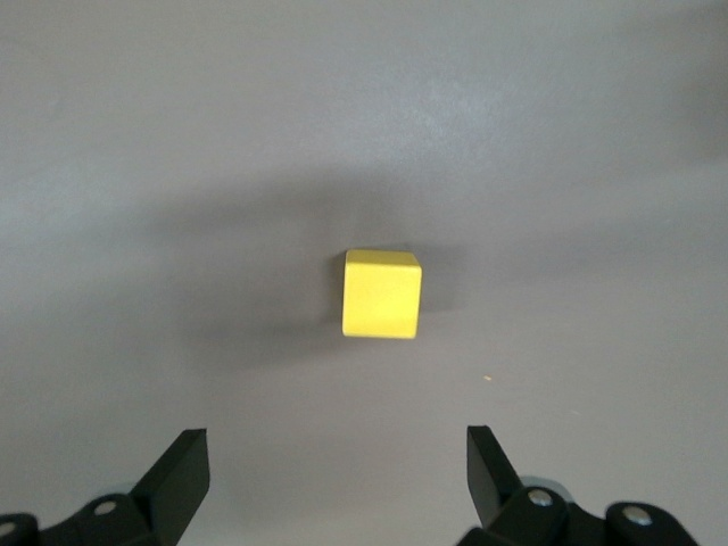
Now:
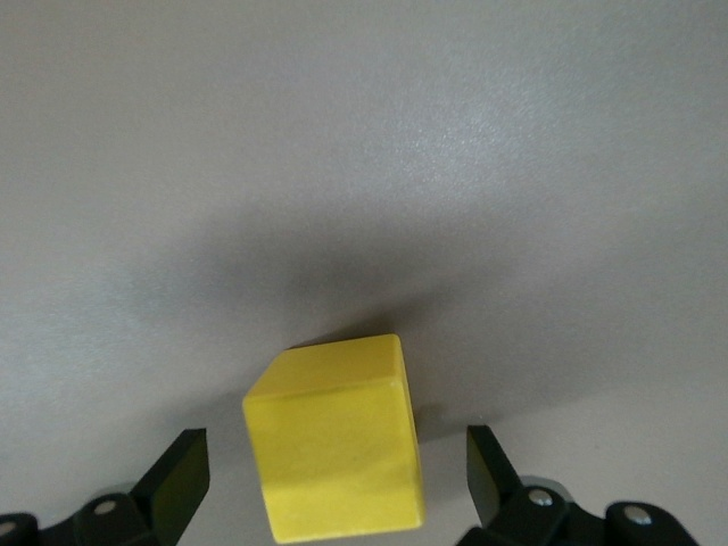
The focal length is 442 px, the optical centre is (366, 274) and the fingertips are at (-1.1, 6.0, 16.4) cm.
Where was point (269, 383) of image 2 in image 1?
[355, 257]
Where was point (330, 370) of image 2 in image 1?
[386, 259]
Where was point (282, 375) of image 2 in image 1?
[361, 256]
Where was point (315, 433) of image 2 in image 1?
[377, 285]
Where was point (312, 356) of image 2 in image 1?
[372, 252]
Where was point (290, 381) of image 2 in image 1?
[367, 257]
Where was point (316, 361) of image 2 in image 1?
[376, 254]
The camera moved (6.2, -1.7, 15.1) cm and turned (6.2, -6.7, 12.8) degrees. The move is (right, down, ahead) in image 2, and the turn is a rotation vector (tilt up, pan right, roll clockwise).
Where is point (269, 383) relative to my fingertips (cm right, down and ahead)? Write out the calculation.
Match in image 1: (355, 257)
Lens distortion: small
Without the rotation = (355, 257) rotated by (-6.2, 6.7, -12.8) degrees = (408, 302)
Disparity in x = 408 - 269 = 139 px
Pixels from centre = 408 - 366 = 42 px
Depth = (focal length * move right - pixels from centre * move ahead) / disparity = (442 * 6.2 - 42 * 15.1) / 139 = (2740.4 - 634.2) / 139 = 2106.2 / 139 = 15.2 cm
Right of the camera = (x - centre x) * depth / focal length = (269 - 366) * 15.2 / 442 = -3.3 cm
Down from the camera = (y - centre y) * depth / focal length = (383 - 274) * 15.2 / 442 = 3.7 cm
Offset = (right, down, depth) - fingertips = (-3.3, 3.7, 15.2) - (-1.1, 6.0, 16.4) = (-2.2, -2.3, -1.2) cm
If I closed now, would that point be between the fingertips? no
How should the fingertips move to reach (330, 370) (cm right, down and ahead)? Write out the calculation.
Match in image 1: (386, 259)
Lens distortion: small
Without the rotation = (386, 259) rotated by (-6.2, 6.7, -12.8) degrees = (439, 297)
Disparity in x = 439 - 330 = 109 px
Pixels from centre = 439 - 366 = 73 px
Depth = (focal length * move right - pixels from centre * move ahead) / disparity = (442 * 6.2 - 73 * 15.1) / 109 = (2740.4 - 1102.3) / 109 = 1638.1 / 109 = 15.0 cm
Right of the camera = (x - centre x) * depth / focal length = (330 - 366) * 15.0 / 442 = -1.2 cm
Down from the camera = (y - centre y) * depth / focal length = (370 - 274) * 15.0 / 442 = 3.3 cm
Offset = (right, down, depth) - fingertips = (-1.2, 3.3, 15.0) - (-1.1, 6.0, 16.4) = (-0.1, -2.7, -1.4) cm
If I closed now, would that point be between the fingertips? no
